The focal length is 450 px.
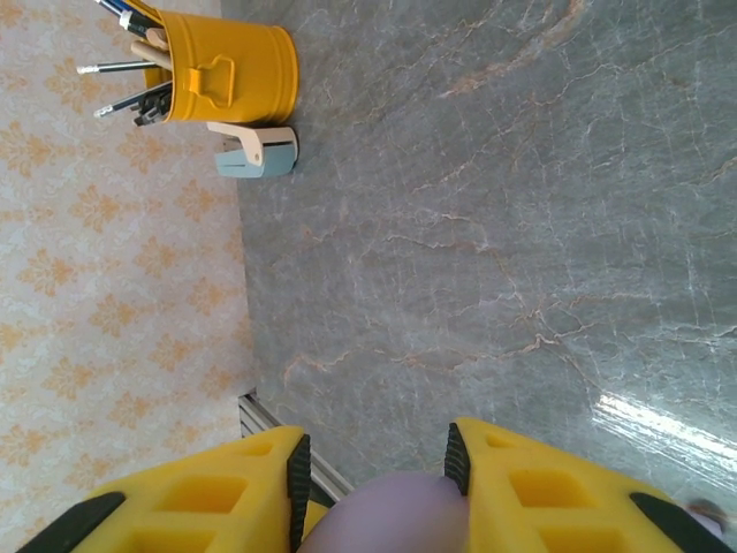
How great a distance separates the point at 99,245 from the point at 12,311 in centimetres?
11.9

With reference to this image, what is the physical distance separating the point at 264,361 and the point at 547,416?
0.43 metres

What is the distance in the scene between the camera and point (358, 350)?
0.43m

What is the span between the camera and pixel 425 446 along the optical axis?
14.72 inches

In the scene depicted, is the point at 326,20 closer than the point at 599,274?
No

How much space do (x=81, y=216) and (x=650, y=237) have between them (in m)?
0.60

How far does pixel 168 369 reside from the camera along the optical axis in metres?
0.65

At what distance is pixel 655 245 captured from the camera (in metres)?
0.21

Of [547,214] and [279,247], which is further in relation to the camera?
[279,247]

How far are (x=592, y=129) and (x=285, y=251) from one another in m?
0.36

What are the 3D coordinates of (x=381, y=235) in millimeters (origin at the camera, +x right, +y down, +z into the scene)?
(7, -30, 370)

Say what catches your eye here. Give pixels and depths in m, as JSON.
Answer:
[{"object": "case", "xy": [392, 521], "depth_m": 0.082}]

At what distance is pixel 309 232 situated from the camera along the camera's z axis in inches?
18.16

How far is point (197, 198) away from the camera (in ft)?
2.08

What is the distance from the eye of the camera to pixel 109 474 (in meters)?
0.63

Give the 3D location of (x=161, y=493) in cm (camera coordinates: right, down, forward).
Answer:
(-3.0, 3.1, 6.3)

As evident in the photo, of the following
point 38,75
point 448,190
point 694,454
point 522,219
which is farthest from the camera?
point 38,75

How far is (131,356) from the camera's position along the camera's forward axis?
0.62 meters
